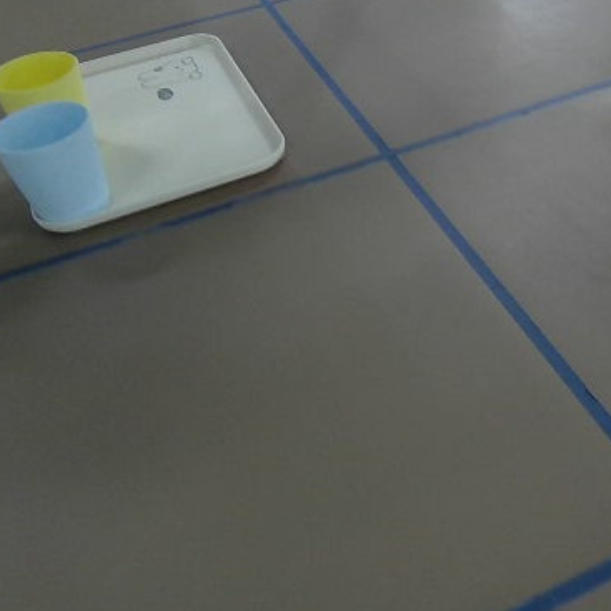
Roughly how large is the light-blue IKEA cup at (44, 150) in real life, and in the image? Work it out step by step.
Real span ~ 10.0 cm
Opposite edges: (30, 106), (69, 222)
Span in the image = sqrt((69 - 30)**2 + (222 - 106)**2) = 122 px
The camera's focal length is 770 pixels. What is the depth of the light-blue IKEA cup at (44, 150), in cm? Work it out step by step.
Depth = focal length * real span / span in the image = 770 * 10.0 / 122 = 63.1 cm
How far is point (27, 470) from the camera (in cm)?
45.6
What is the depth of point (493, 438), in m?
0.444
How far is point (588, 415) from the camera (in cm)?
45.1
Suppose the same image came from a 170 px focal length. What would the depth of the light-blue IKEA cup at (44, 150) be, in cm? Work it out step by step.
Depth = focal length * real span / span in the image = 170 * 10.0 / 122 = 13.9 cm
